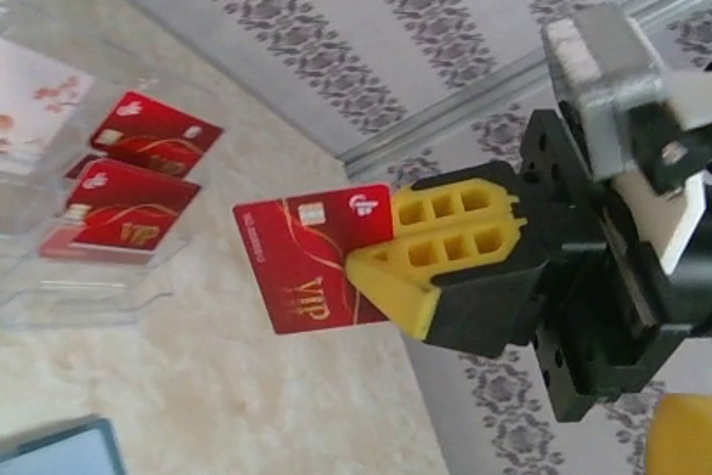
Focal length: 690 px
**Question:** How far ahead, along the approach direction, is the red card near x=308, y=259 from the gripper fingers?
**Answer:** 0.144m

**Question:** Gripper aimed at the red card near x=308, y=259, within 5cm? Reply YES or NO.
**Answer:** NO

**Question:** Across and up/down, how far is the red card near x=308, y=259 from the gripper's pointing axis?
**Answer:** 0.001m right / 0.066m down

